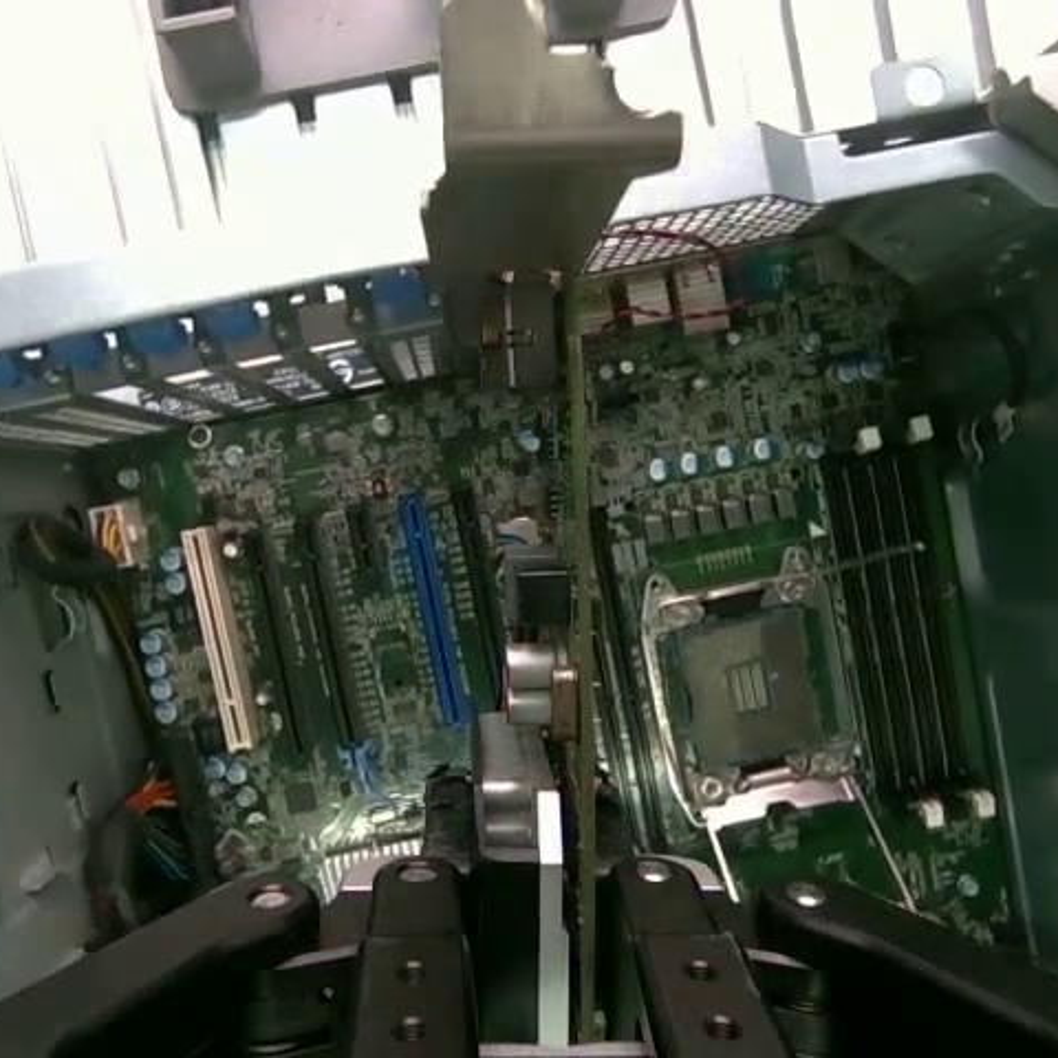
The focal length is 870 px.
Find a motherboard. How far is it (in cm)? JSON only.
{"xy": [309, 552], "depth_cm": 33.7}
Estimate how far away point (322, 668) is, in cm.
33.9
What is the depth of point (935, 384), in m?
0.33
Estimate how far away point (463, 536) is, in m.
0.33
